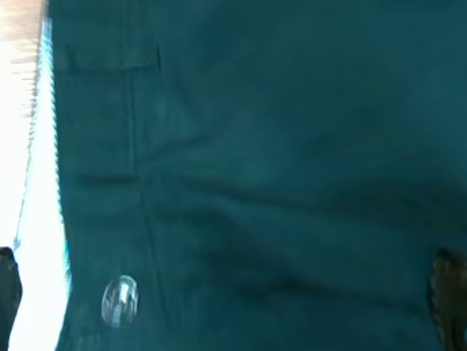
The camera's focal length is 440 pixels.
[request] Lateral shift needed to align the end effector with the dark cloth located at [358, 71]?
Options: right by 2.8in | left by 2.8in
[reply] right by 2.8in
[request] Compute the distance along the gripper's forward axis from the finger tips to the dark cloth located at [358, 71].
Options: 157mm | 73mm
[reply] 157mm
